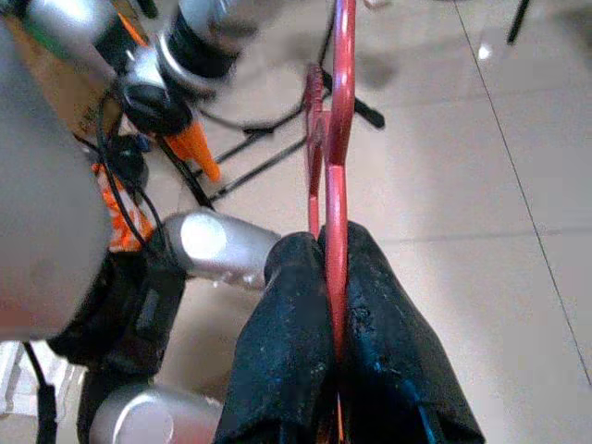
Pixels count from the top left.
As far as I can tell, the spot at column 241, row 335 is 7 cm from the camera.
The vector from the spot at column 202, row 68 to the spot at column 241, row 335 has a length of 28 cm.
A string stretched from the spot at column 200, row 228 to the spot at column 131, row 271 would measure 9 cm.
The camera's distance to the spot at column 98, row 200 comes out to 31 cm.
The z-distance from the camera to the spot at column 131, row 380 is 39 cm.
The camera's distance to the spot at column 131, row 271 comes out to 42 cm.
